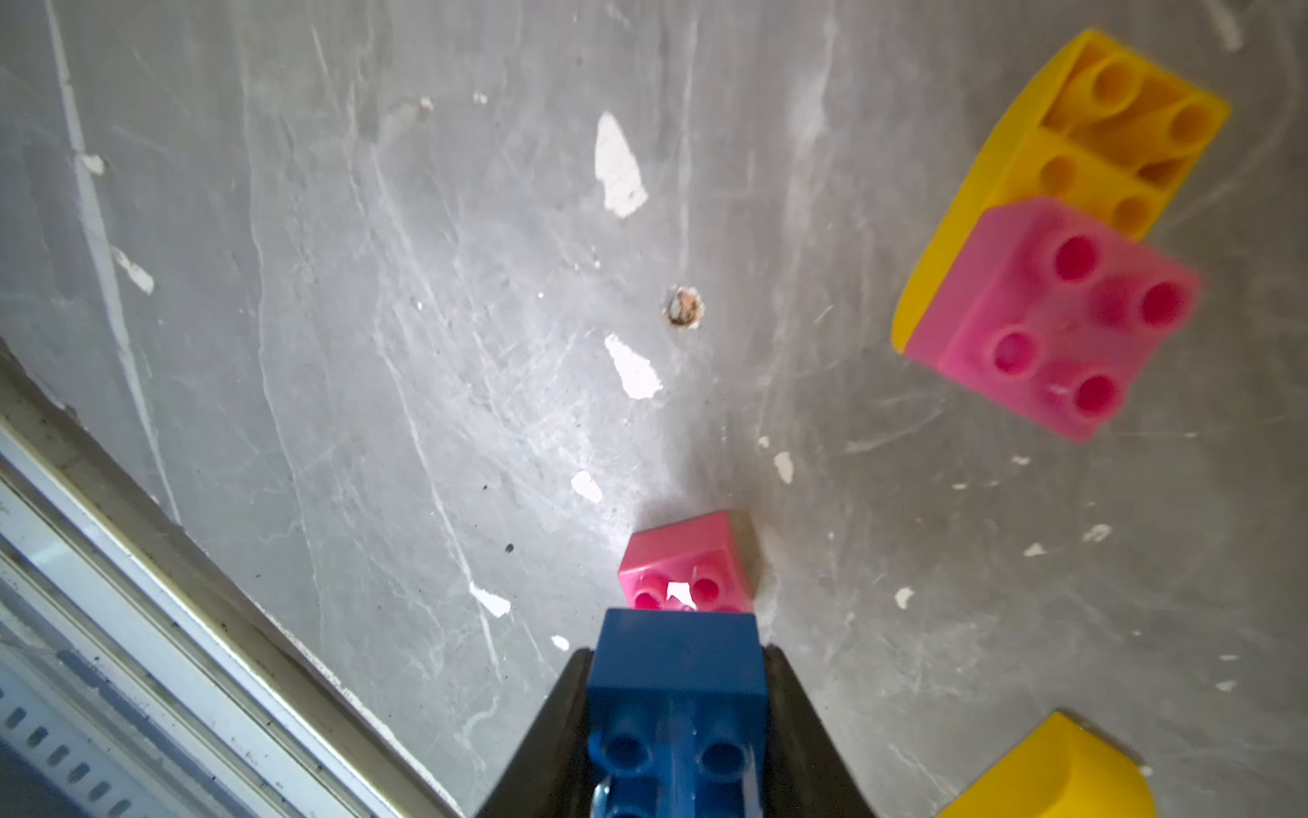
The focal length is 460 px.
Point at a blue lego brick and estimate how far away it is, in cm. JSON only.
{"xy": [678, 683], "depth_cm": 7.7}
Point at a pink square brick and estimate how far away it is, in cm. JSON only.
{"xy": [1056, 308], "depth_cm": 8.1}
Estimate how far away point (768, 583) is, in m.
0.146
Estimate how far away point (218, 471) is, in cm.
15.6
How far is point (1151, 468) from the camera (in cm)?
12.5
